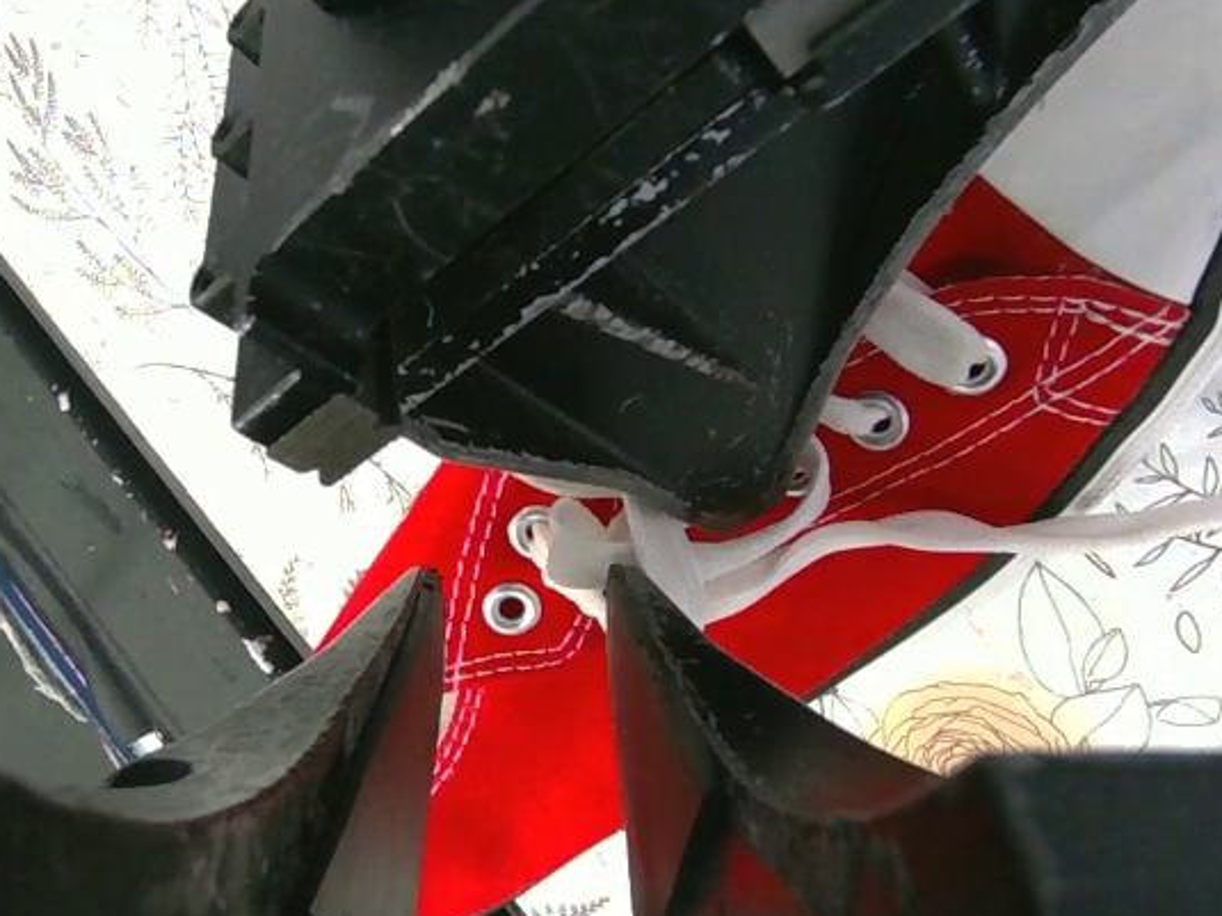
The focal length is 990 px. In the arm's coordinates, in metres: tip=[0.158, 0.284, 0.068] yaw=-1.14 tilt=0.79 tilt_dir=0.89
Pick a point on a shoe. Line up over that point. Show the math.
Shoe: at (1054, 325)
Going straight down, the gripper lands at: (533, 577)
Gap right in the image ≈ 0.069 m
Gap up in the image ≈ 0.039 m
Image right, in the arm's axes = (cos(yaw), sin(yaw)) = (cos(-1.14), sin(-1.14)) = (0.418, -0.909)
Image up, in the arm's axes = (-sin(yaw), cos(yaw)) = (0.909, 0.418)
Move = gap right × image right + gap up × image up = 0.069 × (0.418, -0.909) + 0.039 × (0.909, 0.418) = (0.064, -0.046) m
Goal = tip + move = (0.158, 0.284) + (0.064, -0.046) = (0.222, 0.238) m
Distance to move = √(0.064² + (-0.046)²) = 0.079 m
Lined up before moving (within 0.02 m)? 0.079 ≥ 0.02, so no
